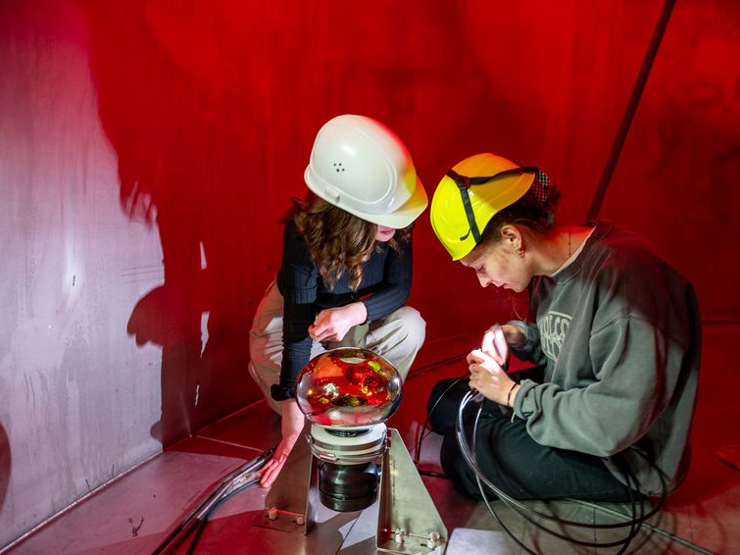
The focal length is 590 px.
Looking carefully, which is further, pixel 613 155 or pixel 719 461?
pixel 613 155

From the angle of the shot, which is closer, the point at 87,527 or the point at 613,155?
the point at 87,527

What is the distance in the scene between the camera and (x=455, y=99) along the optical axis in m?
3.70

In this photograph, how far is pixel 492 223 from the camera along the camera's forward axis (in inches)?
60.5

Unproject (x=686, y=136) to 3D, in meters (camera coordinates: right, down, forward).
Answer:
(2.48, -1.10, 4.54)

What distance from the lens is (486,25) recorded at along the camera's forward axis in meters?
3.77

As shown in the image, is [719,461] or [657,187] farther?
[657,187]

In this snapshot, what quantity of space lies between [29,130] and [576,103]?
12.1 ft

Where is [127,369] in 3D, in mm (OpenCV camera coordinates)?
(-794, 301, 1950)

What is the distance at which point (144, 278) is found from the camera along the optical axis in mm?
1991

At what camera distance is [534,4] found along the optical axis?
3929 mm

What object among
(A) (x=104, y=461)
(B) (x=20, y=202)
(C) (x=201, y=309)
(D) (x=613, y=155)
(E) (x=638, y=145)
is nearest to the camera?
(B) (x=20, y=202)

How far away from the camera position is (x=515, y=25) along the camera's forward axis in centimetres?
389

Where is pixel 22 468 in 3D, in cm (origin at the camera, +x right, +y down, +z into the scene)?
(-92, 51, 158)

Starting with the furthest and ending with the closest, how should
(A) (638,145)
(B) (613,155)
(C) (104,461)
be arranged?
(A) (638,145)
(B) (613,155)
(C) (104,461)

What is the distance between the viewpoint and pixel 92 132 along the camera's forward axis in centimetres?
171

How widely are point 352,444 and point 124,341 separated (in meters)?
0.92

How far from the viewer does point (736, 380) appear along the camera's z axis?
318 centimetres

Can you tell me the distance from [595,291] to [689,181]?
3721mm

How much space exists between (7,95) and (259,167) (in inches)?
45.3

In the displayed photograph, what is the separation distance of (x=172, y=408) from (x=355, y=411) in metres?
1.05

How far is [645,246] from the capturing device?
155 cm

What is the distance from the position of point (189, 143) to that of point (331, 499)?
133 centimetres
